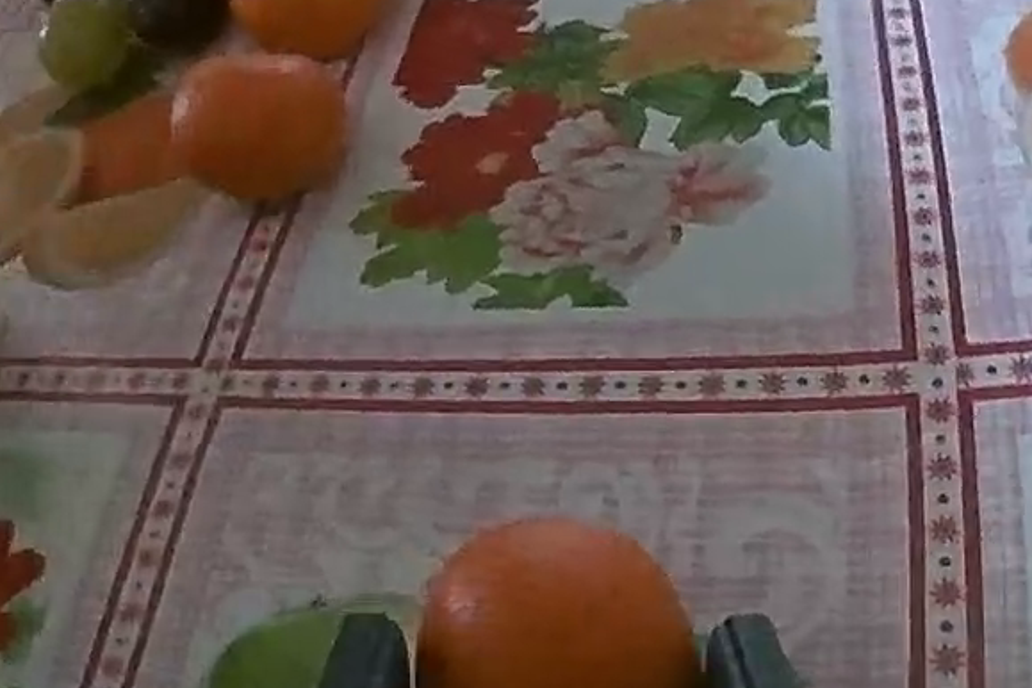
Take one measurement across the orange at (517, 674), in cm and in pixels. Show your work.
Real span ≈ 2.9 cm
Edges: (416, 674), (699, 674)
Span in pixels = 699 - 416 = 283 px
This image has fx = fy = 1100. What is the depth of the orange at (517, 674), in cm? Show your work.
Depth = focal length * real span / span in pixels = 1100 * 2.9 / 283 = 11.3 cm
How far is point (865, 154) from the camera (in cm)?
18.5
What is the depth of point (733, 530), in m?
0.150
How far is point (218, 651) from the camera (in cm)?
15.5
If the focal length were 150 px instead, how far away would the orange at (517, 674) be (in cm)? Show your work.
Depth = focal length * real span / span in pixels = 150 * 2.9 / 283 = 1.5 cm
